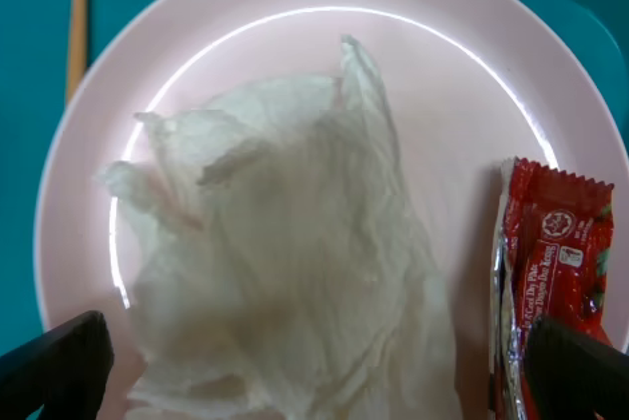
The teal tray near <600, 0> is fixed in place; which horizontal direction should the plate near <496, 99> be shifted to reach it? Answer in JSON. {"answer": "right"}
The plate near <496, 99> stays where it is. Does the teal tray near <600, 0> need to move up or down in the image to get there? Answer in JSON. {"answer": "down"}
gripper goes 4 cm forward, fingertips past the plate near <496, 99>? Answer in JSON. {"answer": false}
